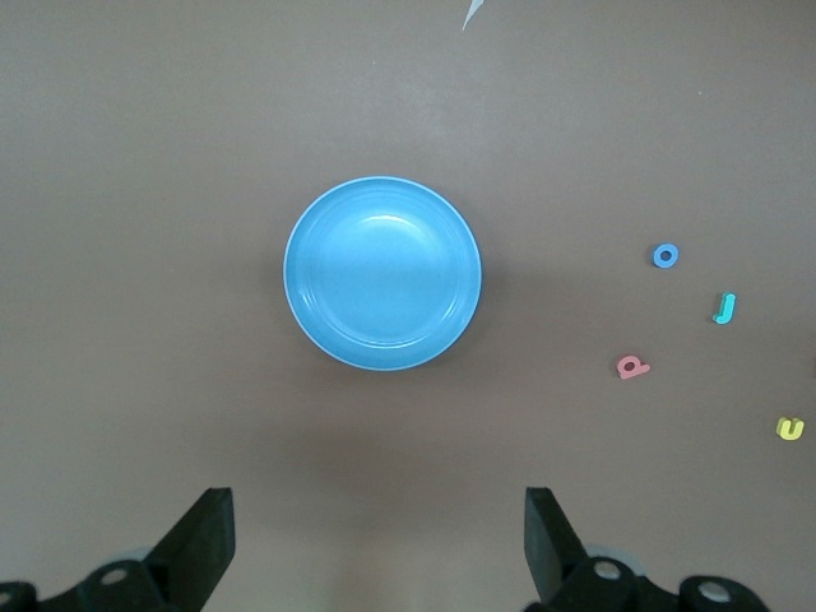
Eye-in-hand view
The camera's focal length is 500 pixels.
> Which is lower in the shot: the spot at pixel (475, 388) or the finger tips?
The finger tips.
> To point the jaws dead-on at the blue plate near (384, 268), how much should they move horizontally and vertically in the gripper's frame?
19 mm to the left / 76 mm up.
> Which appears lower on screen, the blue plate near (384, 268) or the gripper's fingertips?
The gripper's fingertips.
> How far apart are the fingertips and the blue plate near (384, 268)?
About 363 mm.
